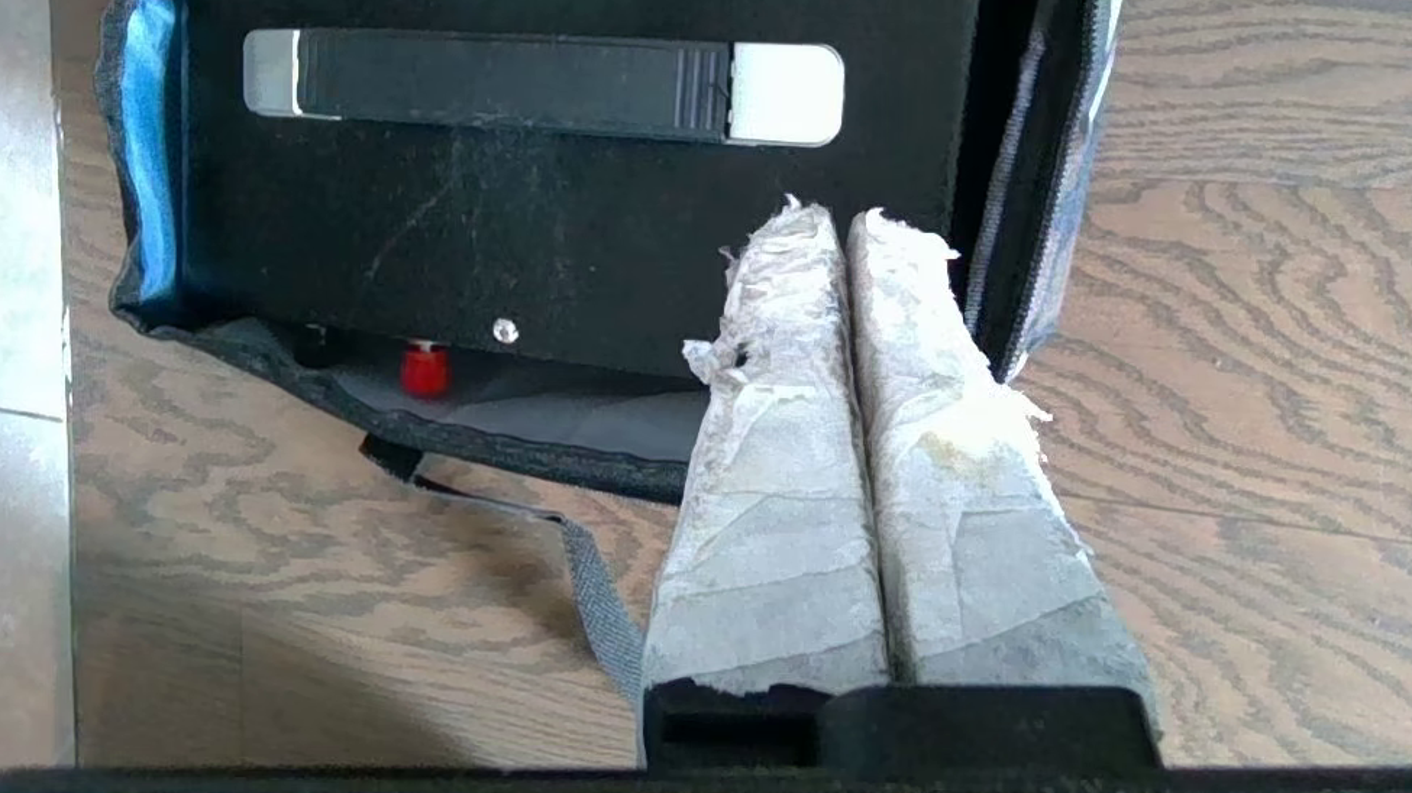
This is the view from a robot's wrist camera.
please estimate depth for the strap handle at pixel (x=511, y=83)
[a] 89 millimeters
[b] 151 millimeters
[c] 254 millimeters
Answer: c
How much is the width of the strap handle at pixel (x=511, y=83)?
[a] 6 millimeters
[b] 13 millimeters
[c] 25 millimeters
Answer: c
